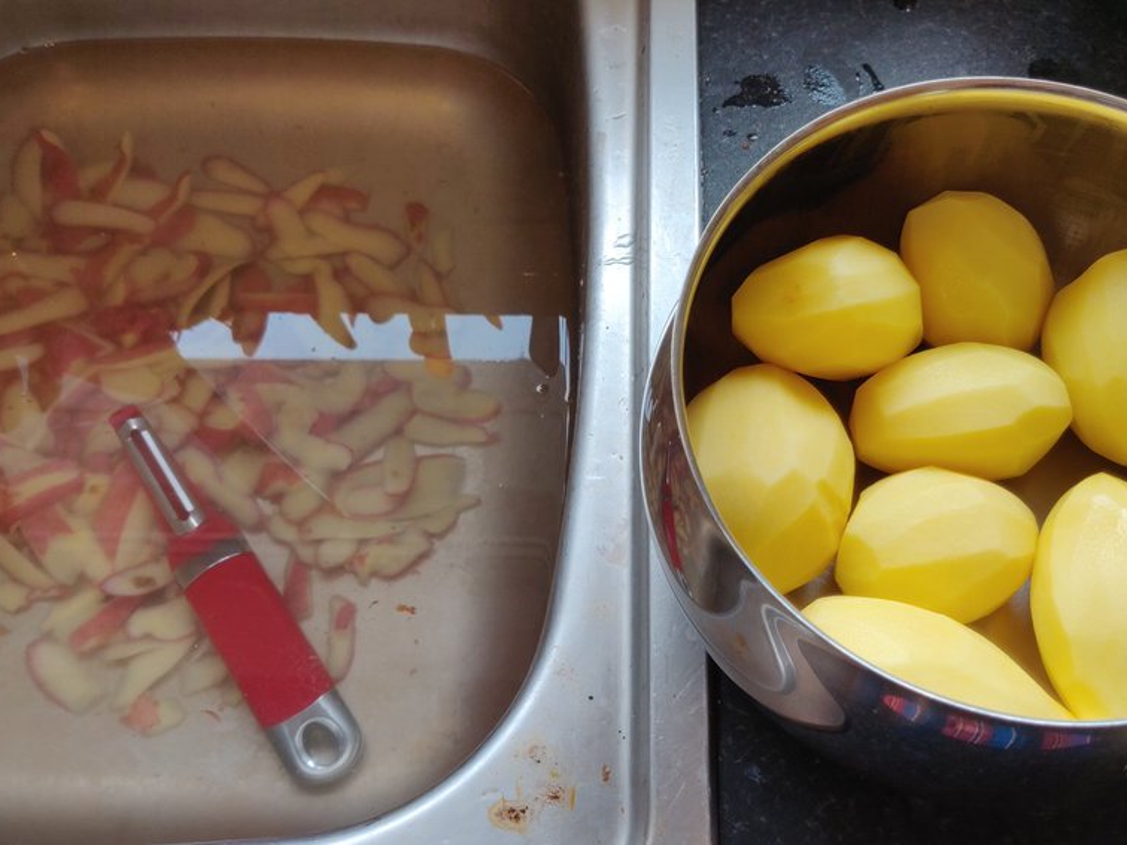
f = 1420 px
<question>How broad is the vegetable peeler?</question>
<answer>32 mm</answer>
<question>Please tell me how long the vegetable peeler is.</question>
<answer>173 mm</answer>
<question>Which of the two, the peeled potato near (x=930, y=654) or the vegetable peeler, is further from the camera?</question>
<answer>the vegetable peeler</answer>
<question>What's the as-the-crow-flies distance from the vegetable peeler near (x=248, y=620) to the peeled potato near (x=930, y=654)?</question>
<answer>311 mm</answer>
